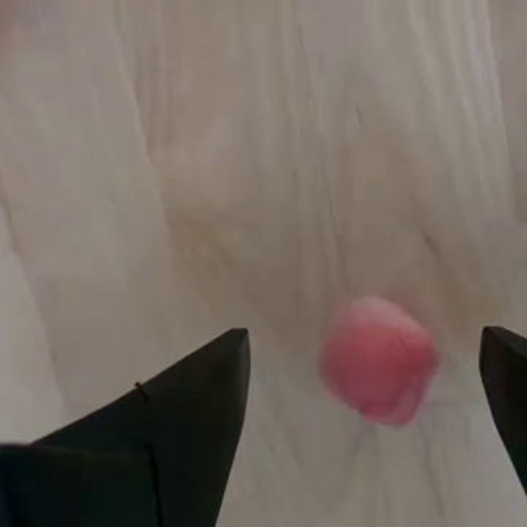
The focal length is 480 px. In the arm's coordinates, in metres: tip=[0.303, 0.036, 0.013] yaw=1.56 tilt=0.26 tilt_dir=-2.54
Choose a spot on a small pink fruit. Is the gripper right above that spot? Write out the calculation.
Small pink fruit: pixel (378, 359)
Spot straight below the gripper: (364, 345)
Offset right in the picture ≈ 0.003 m
Offset up in the picture ≈ -0.003 m
Picture right, in the arm's axes = (cos(yaw), sin(yaw)) = (cos(1.56), sin(1.56)) = (0.011, 1.000)
Picture up, in the arm's axes = (-sin(yaw), cos(yaw)) = (-1.000, 0.011)
Move = offset right · picture right + offset up · picture up = 0.003 · (0.011, 1.000) + (-0.003) · (-1.000, 0.011) = (0.003, 0.003) m
Goal = tip + move = (0.303, 0.036) + (0.003, 0.003) = (0.306, 0.039) m
Distance to move = √(0.003² + 0.003²) = 0.004 m
Lined up (within 0.02 m)? 0.004 < 0.02, so yes
